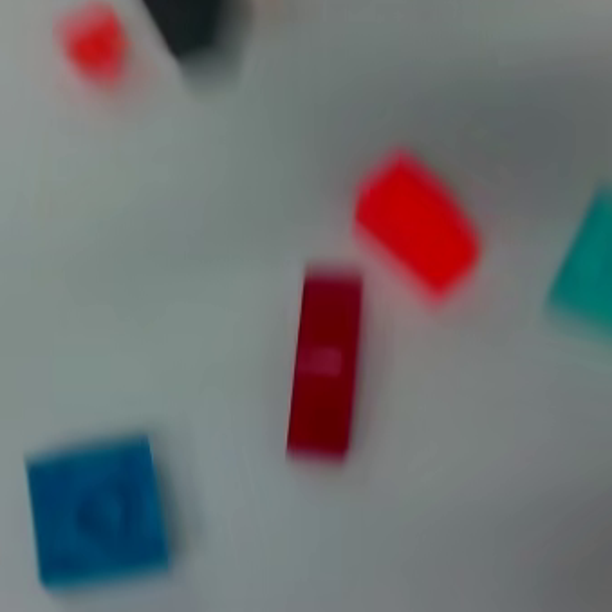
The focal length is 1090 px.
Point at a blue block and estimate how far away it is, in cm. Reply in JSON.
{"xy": [100, 508], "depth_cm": 25.5}
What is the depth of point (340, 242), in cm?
28.5
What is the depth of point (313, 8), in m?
0.311
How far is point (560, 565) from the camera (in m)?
0.253
